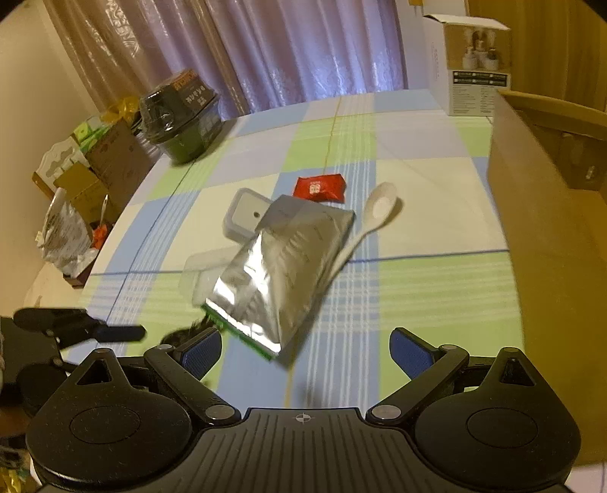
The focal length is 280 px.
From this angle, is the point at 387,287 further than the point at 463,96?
No

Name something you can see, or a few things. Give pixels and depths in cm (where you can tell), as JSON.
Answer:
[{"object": "dark wrapped bowl", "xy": [180, 117], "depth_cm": 46.3}, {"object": "white printed carton", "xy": [470, 61], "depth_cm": 32.0}, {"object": "red packet", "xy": [321, 187], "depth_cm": 35.0}, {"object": "clear plastic case", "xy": [197, 271]}, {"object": "white spoon", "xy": [374, 212], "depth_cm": 32.1}, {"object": "silver foil pouch", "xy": [280, 261], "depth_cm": 25.3}]

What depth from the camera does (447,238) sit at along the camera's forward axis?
276 mm

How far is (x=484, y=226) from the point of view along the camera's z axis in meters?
0.27

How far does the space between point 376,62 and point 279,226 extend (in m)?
1.33

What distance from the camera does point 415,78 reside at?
1.00 metres

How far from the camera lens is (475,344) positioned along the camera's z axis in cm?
20.5

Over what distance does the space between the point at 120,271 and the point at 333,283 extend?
0.35 metres

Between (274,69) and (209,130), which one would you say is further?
(274,69)

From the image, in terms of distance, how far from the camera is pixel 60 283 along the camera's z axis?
97.2 cm

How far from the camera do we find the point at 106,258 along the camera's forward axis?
435 mm

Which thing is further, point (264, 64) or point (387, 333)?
point (264, 64)

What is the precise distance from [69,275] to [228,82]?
1.18m

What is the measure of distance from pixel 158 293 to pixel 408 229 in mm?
318

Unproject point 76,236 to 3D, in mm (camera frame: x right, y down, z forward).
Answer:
(-935, -114, 912)

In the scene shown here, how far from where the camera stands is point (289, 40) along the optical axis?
3.573 feet

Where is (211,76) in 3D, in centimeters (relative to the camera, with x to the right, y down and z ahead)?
(-46.4, -95.6, 118.4)

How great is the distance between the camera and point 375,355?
8.95 inches
